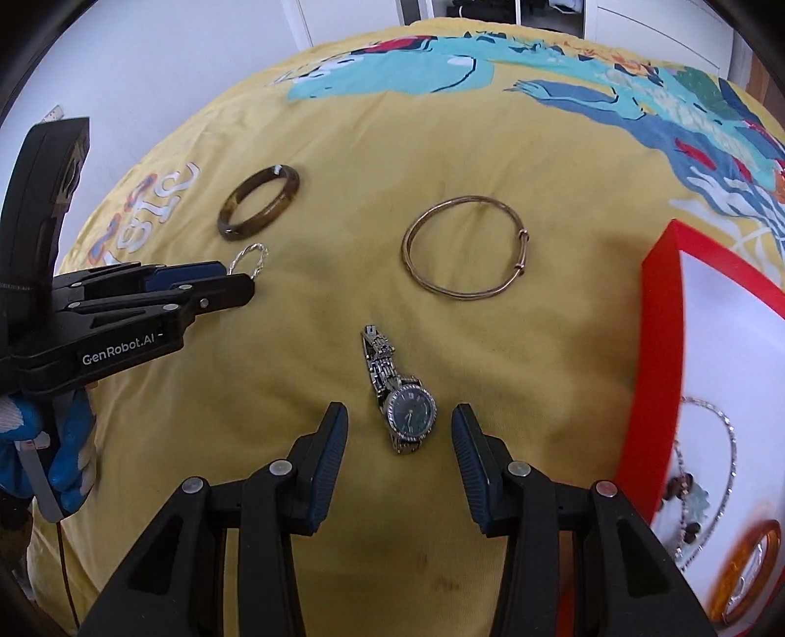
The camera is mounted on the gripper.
Operator: Give me the width of the wristwatch, please.
Robot: around 0.7 in
Operator: If I'm looking through this camera, how far away is the wristwatch?
Robot: around 4.7 in
